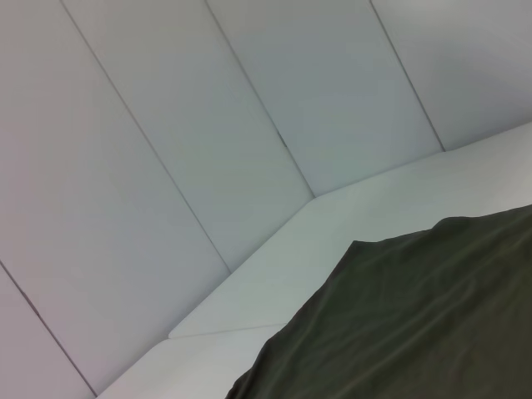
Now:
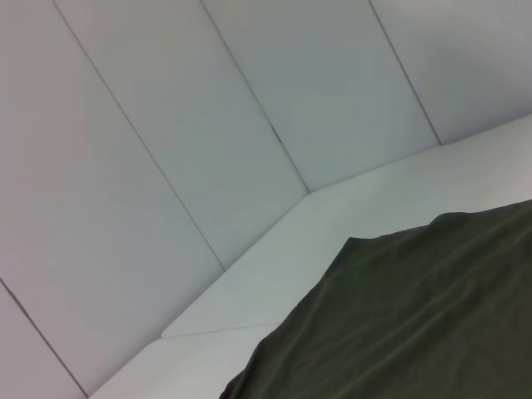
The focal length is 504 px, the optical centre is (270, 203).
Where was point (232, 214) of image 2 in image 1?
[237, 217]
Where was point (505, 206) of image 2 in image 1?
[506, 211]
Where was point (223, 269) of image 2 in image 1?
[228, 271]
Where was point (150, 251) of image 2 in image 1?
[158, 253]
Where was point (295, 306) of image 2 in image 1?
[301, 307]
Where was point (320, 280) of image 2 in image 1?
[325, 282]
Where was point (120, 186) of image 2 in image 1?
[129, 189]
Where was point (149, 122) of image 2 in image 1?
[158, 127]
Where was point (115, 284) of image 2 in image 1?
[123, 285]
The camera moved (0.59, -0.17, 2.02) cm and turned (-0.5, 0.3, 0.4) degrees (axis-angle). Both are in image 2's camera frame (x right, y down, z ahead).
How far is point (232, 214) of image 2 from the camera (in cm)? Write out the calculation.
In image 1: (237, 217)
Lens distortion: small
With the camera's turn undone = (237, 217) rotated by (0.5, -0.3, -0.4) degrees = (234, 213)
Shift in x = 234 - 232 = 2 px, too small to triangulate
Estimated depth ~ 124.1 cm
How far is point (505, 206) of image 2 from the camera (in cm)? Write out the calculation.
In image 1: (506, 211)
Lens distortion: small
With the camera's turn undone = (506, 211) rotated by (0.5, -0.3, -0.4) degrees = (503, 205)
Shift in x = 503 - 505 = -2 px, too small to triangulate
Estimated depth ~ 65.6 cm
